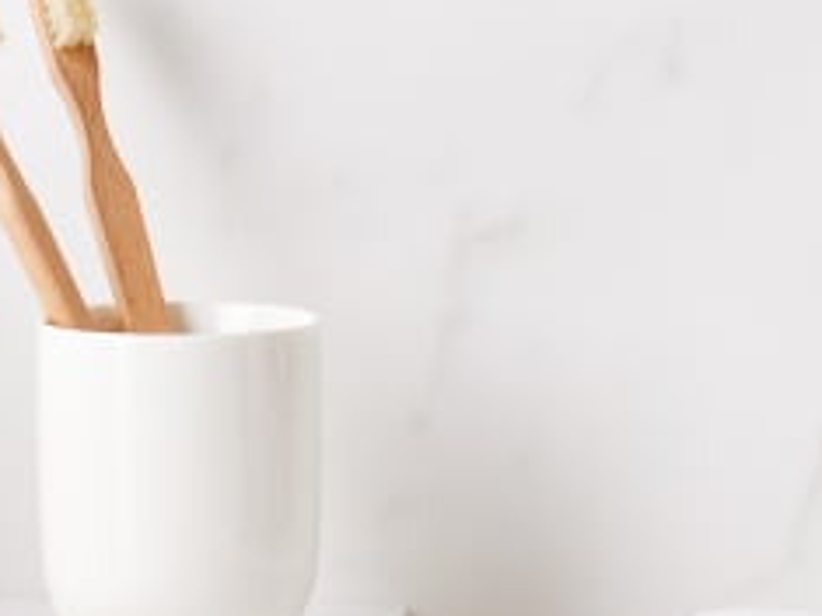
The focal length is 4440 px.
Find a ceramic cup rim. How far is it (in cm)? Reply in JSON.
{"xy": [201, 323], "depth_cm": 119.4}
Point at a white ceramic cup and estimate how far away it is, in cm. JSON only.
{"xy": [183, 484], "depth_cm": 112.7}
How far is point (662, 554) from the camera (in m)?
1.208
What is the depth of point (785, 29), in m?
1.185
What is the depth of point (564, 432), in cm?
120.8
